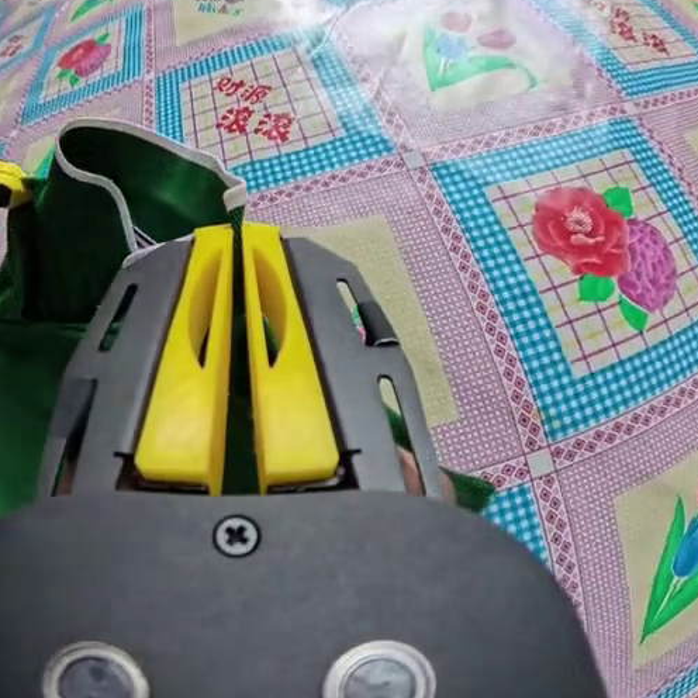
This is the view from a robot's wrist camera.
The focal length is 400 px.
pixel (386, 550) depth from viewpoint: 2.2 inches
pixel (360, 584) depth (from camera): 2.1 inches
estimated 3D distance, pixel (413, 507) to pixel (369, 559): 0.4 inches
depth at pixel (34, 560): 1.7 inches
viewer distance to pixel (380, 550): 2.2 inches
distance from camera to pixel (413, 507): 2.4 inches
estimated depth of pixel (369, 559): 2.2 inches
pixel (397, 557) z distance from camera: 2.2 inches
